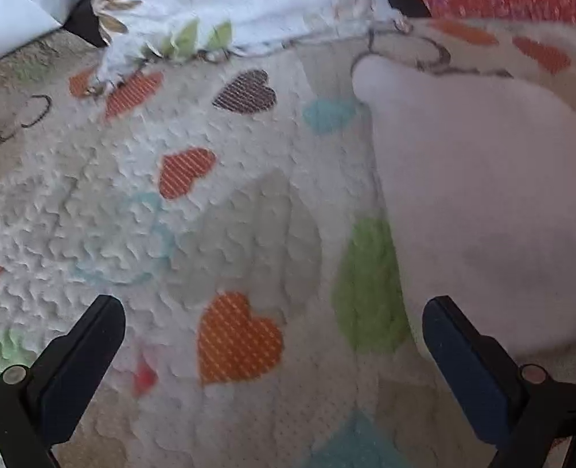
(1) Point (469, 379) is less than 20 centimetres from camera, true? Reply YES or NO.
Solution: YES
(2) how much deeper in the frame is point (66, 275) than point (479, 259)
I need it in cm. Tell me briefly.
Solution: by 9.1 centimetres
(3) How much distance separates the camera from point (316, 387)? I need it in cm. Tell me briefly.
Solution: It's 18.4 centimetres away.
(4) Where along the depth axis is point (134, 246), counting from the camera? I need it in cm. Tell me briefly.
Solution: I'd say 26.6 centimetres.
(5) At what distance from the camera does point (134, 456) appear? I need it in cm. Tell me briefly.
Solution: Its depth is about 16.4 centimetres.
